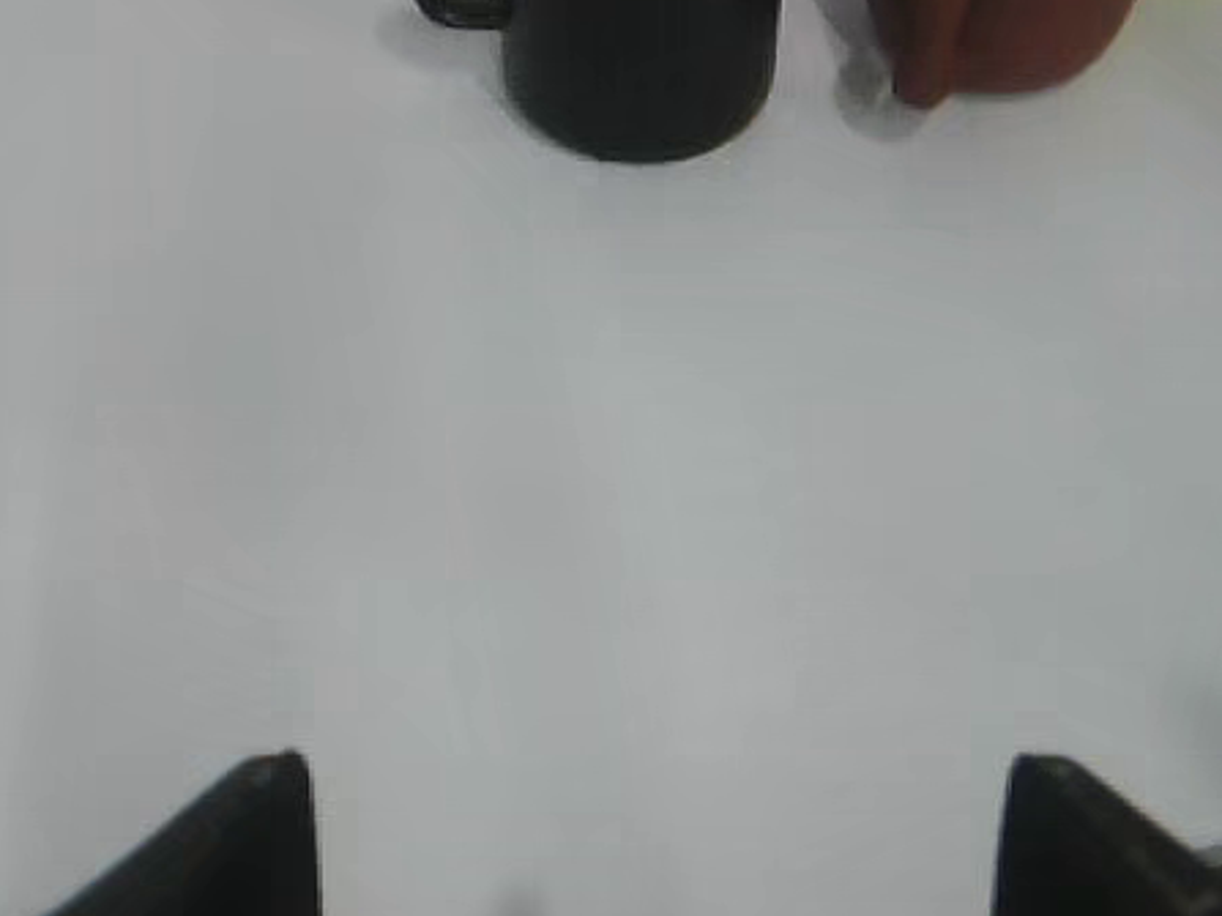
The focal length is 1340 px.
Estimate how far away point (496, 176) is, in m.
0.417
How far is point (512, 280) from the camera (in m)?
0.391
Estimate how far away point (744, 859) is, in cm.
28.8
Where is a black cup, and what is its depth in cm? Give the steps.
Pixel: (635, 15)
Edge pixels: (436, 20), (777, 20)
Size in pixels = 777 - 436 = 341 px
Actual size ~ 10.7 cm
Depth = focal length * actual size / size in pixels = 1340 * 10.7 / 341 = 42.0 cm
